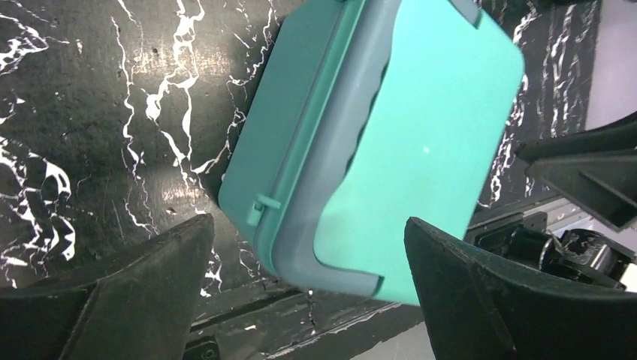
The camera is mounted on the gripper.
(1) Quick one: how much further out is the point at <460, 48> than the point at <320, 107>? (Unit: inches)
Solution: Looks like 1.1 in.
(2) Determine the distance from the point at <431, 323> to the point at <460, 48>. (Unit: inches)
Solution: ~6.8 in
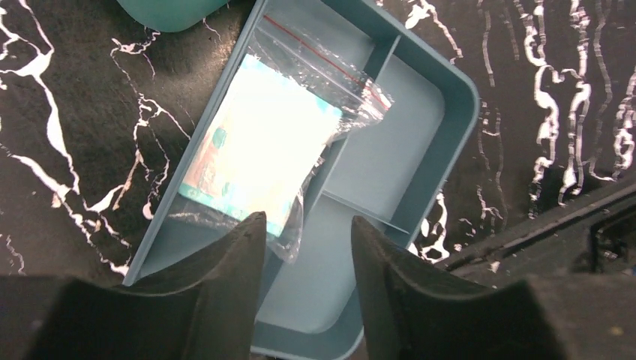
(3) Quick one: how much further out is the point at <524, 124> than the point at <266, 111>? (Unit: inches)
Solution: Looks like 3.1 in.
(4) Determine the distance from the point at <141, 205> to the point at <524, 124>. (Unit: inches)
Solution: ~11.6 in
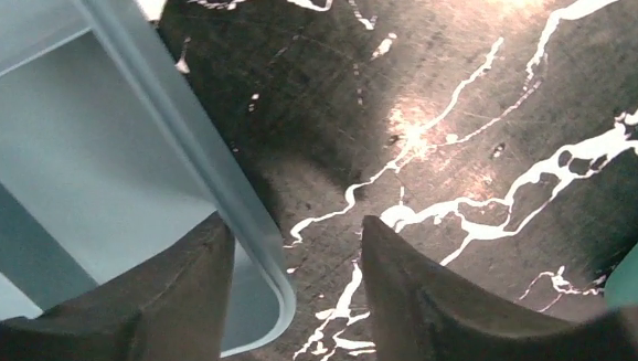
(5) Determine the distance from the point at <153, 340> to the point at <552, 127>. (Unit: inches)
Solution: ~5.1 in
